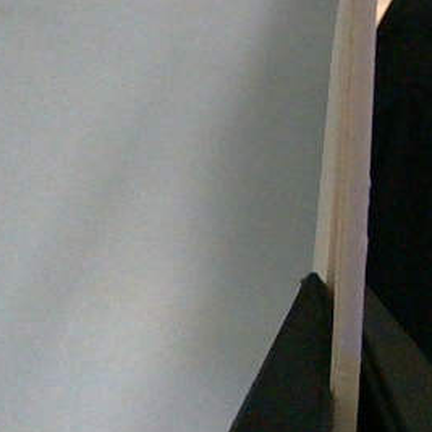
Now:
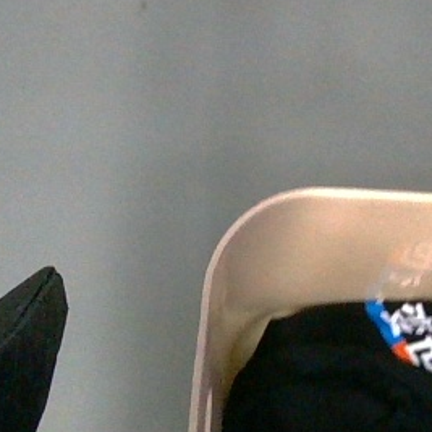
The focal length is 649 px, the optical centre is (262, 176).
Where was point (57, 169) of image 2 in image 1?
out of view
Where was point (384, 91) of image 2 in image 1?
out of view
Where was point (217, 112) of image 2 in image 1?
out of view
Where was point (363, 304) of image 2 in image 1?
out of view
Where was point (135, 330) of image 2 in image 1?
[186, 4]
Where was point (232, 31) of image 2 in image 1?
out of view
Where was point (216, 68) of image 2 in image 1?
out of view
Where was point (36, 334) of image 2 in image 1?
on the gripper
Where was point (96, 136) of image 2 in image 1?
out of view
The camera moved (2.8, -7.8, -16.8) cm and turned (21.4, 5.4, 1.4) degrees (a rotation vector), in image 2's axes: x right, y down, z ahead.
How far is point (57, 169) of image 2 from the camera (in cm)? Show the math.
In image 1: out of view, so can't triangulate
Depth ≈ 54.6 cm
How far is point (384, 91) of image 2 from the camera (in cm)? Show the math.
In image 1: out of view, so can't triangulate
Depth ≈ 60.2 cm
